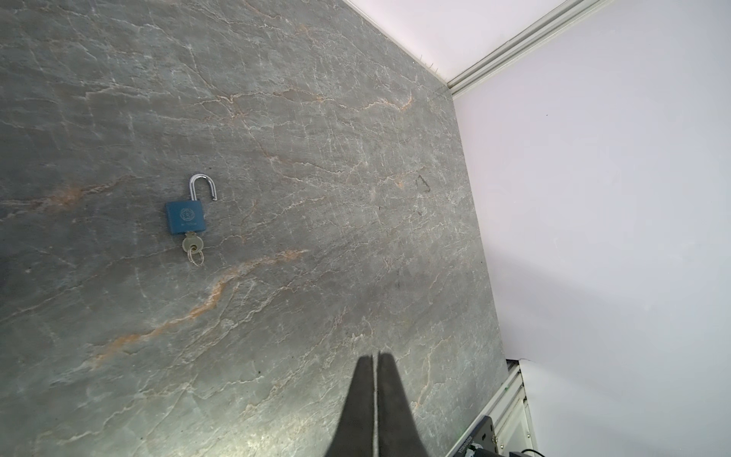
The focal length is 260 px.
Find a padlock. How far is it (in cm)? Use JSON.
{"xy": [186, 219], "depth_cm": 20.9}
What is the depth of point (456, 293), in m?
0.505
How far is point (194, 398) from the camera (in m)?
0.198
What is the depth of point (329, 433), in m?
0.267
